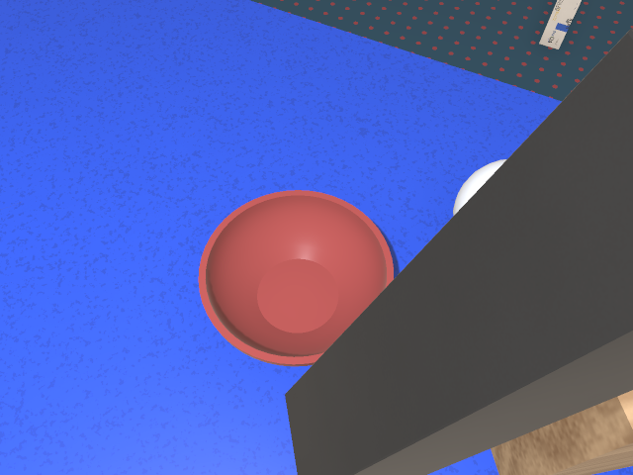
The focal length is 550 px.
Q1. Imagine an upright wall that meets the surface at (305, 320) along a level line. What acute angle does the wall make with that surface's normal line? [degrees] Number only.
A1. 0

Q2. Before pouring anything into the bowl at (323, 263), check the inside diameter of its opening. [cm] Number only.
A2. 8.5

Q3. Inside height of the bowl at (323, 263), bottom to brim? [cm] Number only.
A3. 2.8

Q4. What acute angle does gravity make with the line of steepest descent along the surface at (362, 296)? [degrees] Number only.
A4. 47

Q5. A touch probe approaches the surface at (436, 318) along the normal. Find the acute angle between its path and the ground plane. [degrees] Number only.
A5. 20

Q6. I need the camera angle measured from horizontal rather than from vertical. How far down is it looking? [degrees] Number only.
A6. 59

